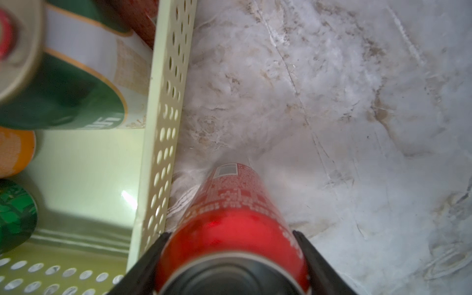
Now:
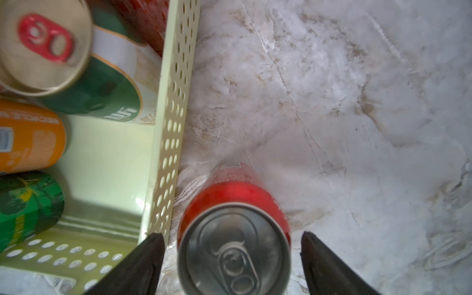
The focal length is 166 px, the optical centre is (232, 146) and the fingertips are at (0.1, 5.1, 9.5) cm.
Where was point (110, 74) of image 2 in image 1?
[78, 78]
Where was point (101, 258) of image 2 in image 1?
[83, 280]
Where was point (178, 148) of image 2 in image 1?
[172, 155]
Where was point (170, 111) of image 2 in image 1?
[163, 117]
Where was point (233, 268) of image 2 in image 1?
out of view
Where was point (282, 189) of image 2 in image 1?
[286, 199]
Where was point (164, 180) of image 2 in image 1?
[156, 197]
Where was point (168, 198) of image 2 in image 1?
[160, 213]
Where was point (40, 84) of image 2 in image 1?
out of view
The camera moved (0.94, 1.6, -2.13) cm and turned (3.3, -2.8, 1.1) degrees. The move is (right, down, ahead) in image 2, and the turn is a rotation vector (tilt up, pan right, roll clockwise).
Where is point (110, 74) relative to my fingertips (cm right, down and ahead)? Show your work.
Same point in image 1: (78, 78)
Lens distortion: small, but non-square pixels can throw off triangulation
Depth ≈ 8.5 cm
Right of the camera ≈ -6.3 cm
Down from the camera ≈ -3.5 cm
Offset = (right, down, depth) - fingertips = (-6.3, -3.5, 8.5) - (0.1, 5.1, 9.5) = (-6.4, -8.6, -1.0) cm
Between the fingers? no
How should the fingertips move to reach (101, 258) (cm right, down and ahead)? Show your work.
Same point in image 1: (83, 280)
Lens distortion: small
Without the rotation = (83, 280) rotated by (-3.3, 2.8, -1.1) degrees = (93, 293)
Shift in y = 293 - 258 = 35 px
Pixels from centre = 293 - 146 = 147 px
Depth = (focal length × move down - pixels from centre × move ahead) / shift = (166 × 1.6 - 147 × (-2.13)) / 35 = (265.6 - (-313.11)) / 35 = 578.71 / 35 = 16.5 cm
Right of the camera ≈ -13.1 cm
Down from the camera ≈ 10.4 cm
Offset = (right, down, depth) - fingertips = (-13.1, 10.4, 16.5) - (0.1, 5.1, 9.5) = (-13.2, 5.3, 7.0) cm
Between the fingers? no
